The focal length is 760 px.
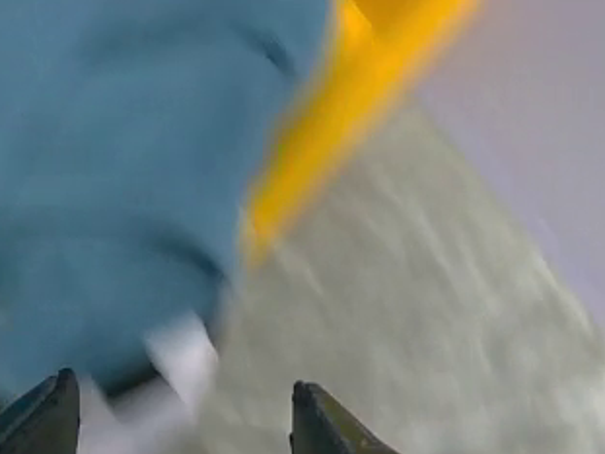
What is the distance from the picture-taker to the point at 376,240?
1.194 ft

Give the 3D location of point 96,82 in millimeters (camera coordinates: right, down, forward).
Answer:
(-63, -44, 233)

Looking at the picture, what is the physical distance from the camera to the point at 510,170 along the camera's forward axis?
38.8 cm

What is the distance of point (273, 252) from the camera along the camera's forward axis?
33.9 centimetres

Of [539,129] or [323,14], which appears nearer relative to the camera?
[323,14]

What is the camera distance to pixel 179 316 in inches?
9.20

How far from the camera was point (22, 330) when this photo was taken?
8.65 inches

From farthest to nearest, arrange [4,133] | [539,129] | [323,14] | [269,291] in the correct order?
[539,129] → [269,291] → [323,14] → [4,133]

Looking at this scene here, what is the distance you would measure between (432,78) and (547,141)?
2.35 inches

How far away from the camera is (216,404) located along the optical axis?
32.0 cm

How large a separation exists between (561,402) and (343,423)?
320 millimetres

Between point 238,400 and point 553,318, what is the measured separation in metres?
0.180

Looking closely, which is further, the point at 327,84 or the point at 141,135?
the point at 327,84

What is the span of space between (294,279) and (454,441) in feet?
0.383

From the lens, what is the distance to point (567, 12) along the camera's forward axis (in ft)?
1.012

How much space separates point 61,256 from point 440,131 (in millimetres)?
220

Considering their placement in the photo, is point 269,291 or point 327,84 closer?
point 327,84

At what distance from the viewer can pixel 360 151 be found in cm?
36.4

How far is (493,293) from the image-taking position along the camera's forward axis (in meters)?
0.392

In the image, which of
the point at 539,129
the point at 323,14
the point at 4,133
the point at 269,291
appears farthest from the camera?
the point at 539,129

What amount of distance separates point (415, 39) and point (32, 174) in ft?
0.513

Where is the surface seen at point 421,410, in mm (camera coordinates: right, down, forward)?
(56, 88, 367)

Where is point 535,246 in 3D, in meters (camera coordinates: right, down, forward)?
(0.119, 0.011, 0.407)
